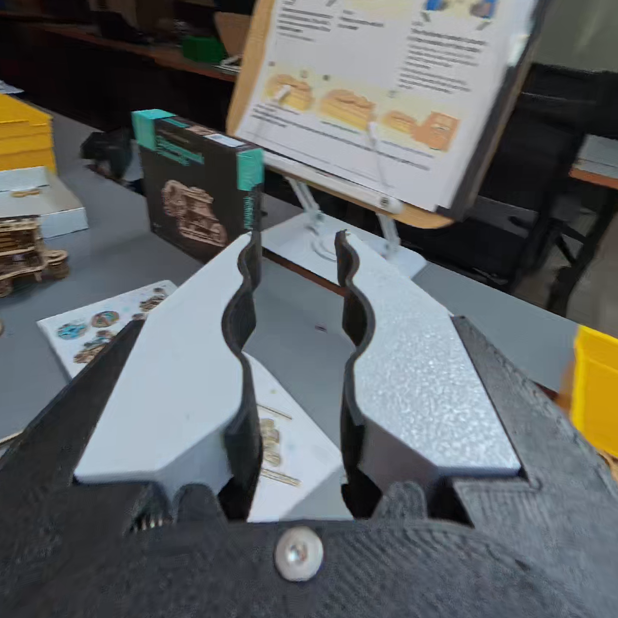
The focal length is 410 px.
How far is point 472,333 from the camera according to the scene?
91 mm

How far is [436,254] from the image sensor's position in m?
1.405

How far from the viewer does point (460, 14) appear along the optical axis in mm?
370

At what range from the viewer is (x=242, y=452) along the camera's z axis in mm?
77

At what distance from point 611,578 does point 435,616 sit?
2.5cm

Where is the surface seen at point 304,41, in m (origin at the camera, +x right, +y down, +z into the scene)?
(-0.006, -0.326, 0.460)

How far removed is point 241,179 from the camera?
0.423m

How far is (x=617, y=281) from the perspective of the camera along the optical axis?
2298 millimetres

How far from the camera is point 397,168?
1.409ft

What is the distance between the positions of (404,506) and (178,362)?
0.161ft

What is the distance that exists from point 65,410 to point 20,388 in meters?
0.354

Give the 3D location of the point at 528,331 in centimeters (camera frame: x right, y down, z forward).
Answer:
(27.2, 2.2, 51.7)

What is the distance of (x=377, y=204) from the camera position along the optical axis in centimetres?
43.0

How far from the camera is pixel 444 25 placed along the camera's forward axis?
38.0cm

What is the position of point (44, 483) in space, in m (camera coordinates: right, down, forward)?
(-0.040, 0.026, 0.065)
